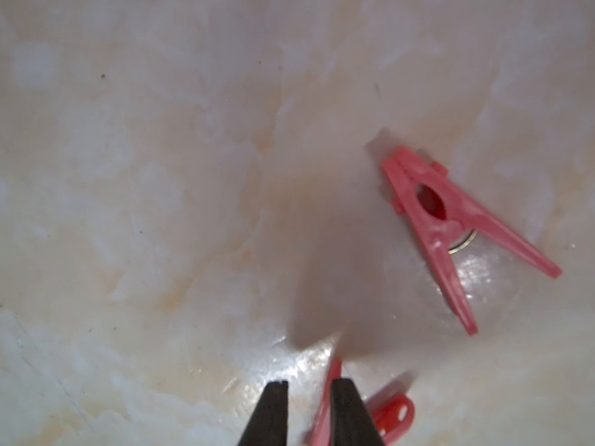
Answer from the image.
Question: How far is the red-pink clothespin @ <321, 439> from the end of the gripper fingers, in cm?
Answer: Approximately 2.0 cm.

